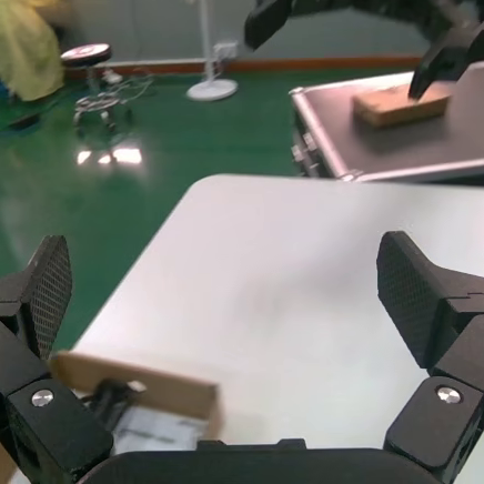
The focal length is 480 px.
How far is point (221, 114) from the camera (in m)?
3.026
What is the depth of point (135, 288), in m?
0.617
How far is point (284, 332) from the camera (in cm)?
52.4
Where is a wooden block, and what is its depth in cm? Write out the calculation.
Location: (385, 107)
Endpoints: (355, 113), (449, 95)
Size in the image = sqrt((449 - 355)**2 + (113 - 95)**2) = 96 px
Real size ~ 27.7 cm
Depth = focal length * real size / size in the image = 480 * 27.7 / 96 = 138.5 cm
